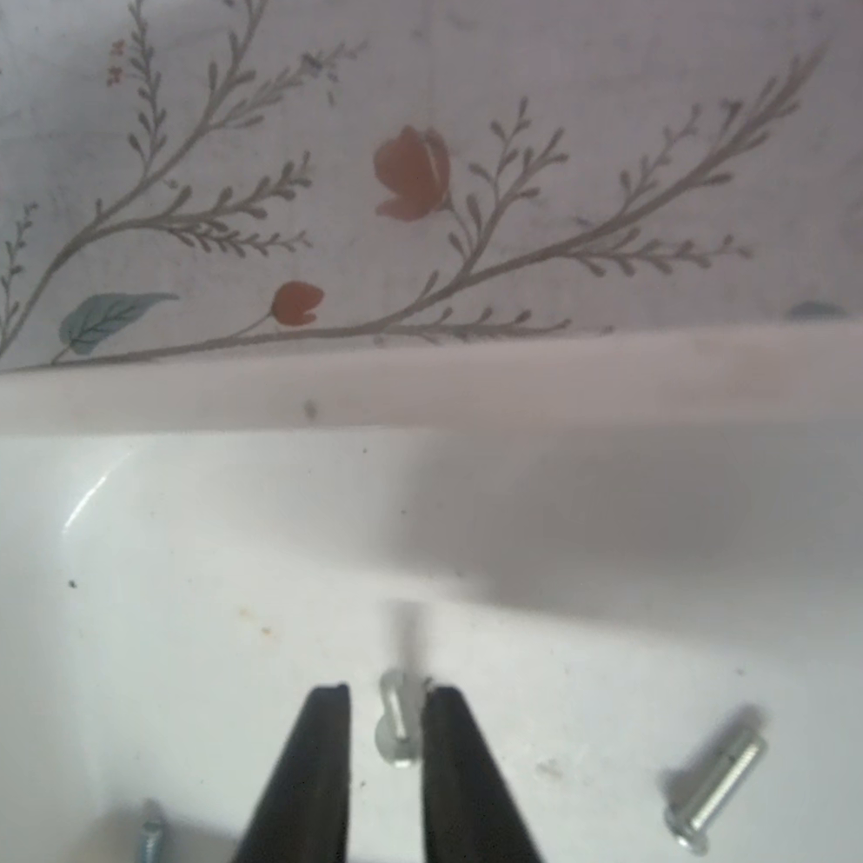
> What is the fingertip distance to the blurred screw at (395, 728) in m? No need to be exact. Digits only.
0.03
